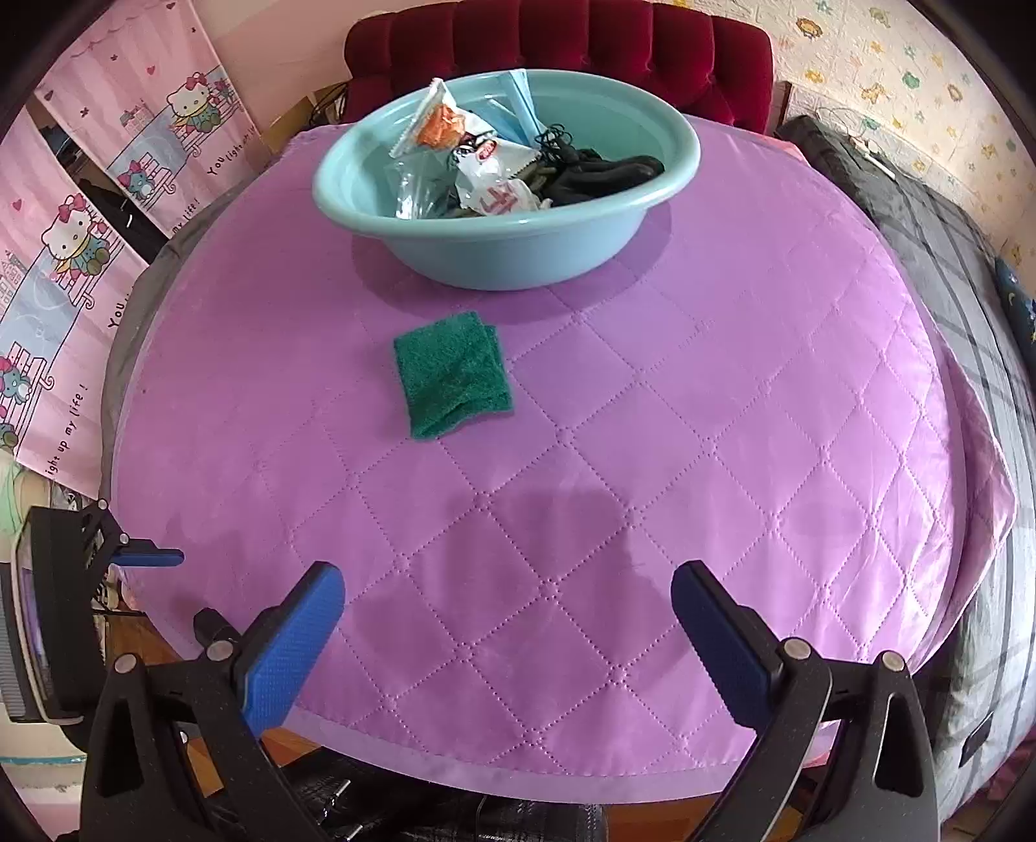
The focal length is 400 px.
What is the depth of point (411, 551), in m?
0.216
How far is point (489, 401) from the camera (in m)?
0.223
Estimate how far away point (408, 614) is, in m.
0.205
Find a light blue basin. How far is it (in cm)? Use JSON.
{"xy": [506, 253], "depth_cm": 20.1}
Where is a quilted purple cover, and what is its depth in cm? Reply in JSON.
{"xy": [648, 454], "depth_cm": 21.5}
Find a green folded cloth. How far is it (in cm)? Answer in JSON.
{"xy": [450, 376], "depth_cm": 23.8}
